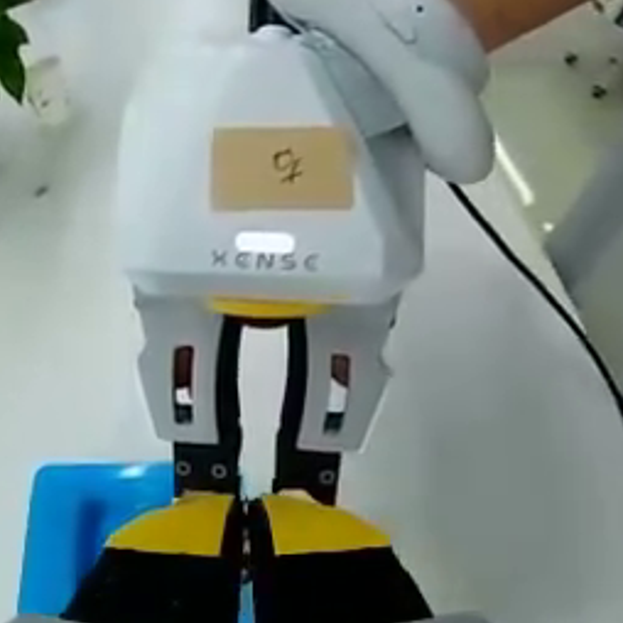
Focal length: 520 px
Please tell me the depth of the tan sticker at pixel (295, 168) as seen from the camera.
9.2 centimeters
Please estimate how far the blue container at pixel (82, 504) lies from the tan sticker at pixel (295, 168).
28.4 centimeters
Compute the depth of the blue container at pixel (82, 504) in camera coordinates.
29.2 centimeters
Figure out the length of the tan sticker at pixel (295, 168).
2.5 centimeters
